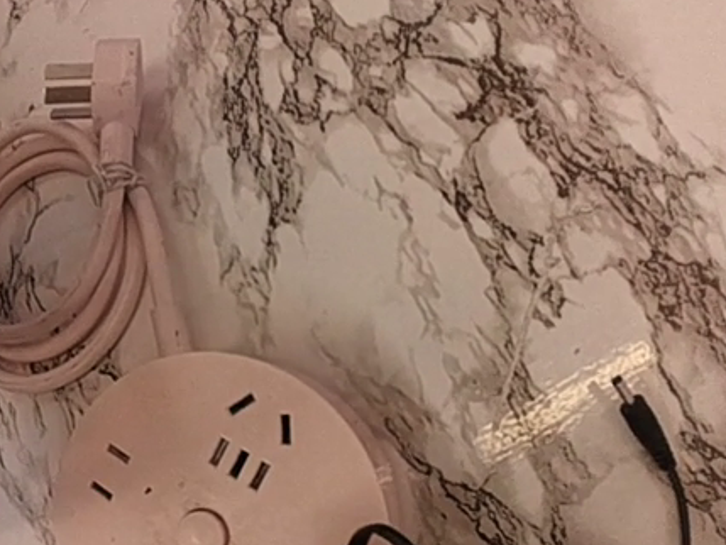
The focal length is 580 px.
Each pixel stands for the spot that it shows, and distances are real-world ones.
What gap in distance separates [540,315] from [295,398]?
7.8 cm

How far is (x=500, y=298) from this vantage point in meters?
0.174

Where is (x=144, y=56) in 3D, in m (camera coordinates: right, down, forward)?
(-0.087, -0.089, 0.216)

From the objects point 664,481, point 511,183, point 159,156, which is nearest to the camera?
point 664,481

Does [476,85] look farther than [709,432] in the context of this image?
Yes

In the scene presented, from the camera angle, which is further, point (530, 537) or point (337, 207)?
point (337, 207)

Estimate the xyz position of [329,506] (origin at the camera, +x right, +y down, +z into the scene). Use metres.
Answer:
(-0.008, 0.059, 0.138)

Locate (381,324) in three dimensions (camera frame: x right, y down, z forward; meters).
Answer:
(0.006, 0.016, 0.177)

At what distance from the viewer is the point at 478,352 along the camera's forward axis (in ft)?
0.562

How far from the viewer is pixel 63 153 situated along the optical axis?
20.6 centimetres

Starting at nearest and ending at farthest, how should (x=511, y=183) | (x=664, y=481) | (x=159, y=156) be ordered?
(x=664, y=481), (x=511, y=183), (x=159, y=156)

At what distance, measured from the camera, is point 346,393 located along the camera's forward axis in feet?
0.568

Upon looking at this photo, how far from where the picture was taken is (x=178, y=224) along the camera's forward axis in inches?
7.68

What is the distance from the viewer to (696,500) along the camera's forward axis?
15.1 cm

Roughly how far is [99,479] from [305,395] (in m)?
0.066

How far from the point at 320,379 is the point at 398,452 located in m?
0.032

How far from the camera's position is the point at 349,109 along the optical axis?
197mm

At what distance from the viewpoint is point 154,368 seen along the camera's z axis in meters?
0.154

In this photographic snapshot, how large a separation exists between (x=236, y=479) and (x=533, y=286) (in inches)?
4.06

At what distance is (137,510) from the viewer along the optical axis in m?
0.144

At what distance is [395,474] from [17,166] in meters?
0.187

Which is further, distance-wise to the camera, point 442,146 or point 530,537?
point 442,146

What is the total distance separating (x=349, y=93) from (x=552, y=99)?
0.070 meters
